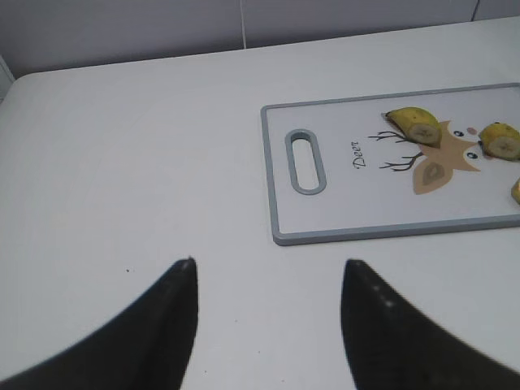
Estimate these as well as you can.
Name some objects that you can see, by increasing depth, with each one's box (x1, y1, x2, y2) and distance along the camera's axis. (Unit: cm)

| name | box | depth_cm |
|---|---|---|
| white cutting board | [262, 84, 520, 245] | 45.0 |
| yellow fruit piece | [479, 123, 520, 160] | 45.0 |
| yellow fruit piece | [386, 107, 442, 148] | 47.7 |

